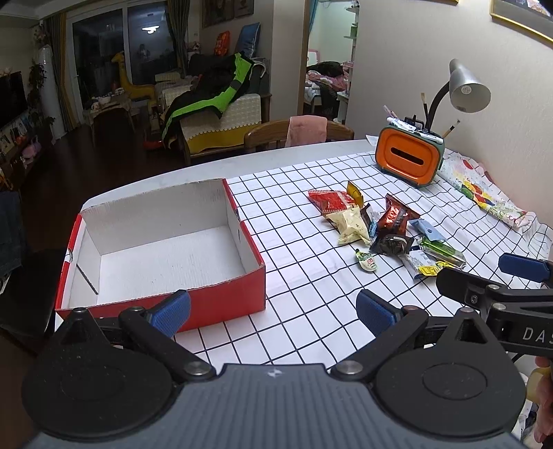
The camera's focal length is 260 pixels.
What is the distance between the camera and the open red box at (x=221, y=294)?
11.6 in.

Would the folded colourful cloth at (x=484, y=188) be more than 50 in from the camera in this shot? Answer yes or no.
no

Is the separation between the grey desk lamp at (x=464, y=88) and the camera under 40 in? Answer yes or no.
yes

